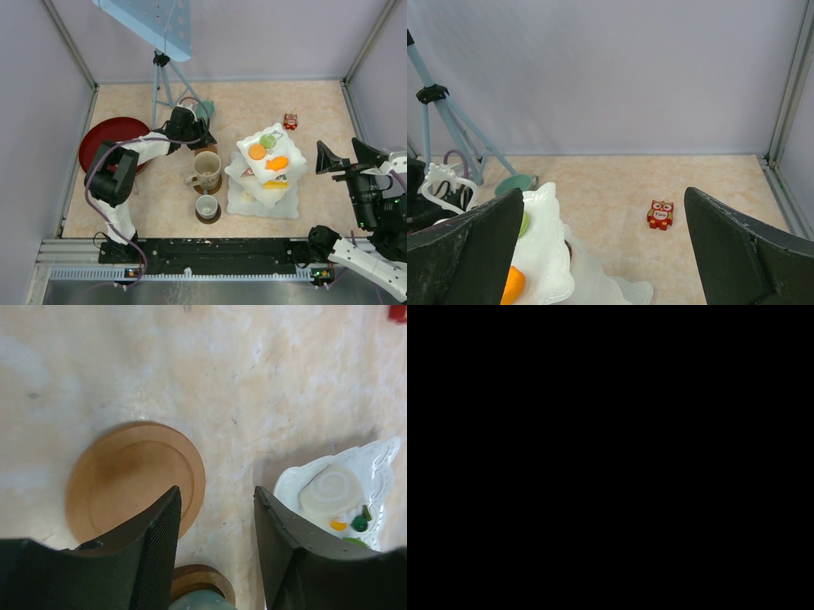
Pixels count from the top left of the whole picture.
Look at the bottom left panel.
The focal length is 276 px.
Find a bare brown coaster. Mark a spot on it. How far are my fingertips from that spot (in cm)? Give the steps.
Where the fingertips would meet: pixel (217, 493), depth ≈ 14.9 cm
Bare brown coaster: pixel (134, 479), depth ≈ 16.8 cm
Ahead = object depth − fingertip depth = 16.8 − 14.9 = 1.9 cm
Right of the fingertips ≈ -5.1 cm
Down from the fingertips ≈ -0.6 cm
Total distance = √(ahead² + right² + down²) = √(1.9² + (-5.1)² + (-0.6)²) = 5.5 cm
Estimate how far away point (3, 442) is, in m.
0.128
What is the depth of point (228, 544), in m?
0.238
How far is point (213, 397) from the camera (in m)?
0.195
